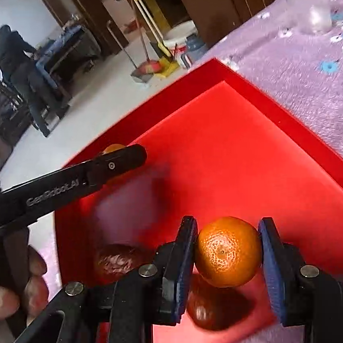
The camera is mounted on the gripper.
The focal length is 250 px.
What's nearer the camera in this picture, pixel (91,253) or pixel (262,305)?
pixel (262,305)
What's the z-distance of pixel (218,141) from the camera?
about 22.1 cm
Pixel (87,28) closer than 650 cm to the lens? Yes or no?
yes
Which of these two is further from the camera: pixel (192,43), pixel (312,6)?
pixel (192,43)
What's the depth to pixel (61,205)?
about 12.5 cm
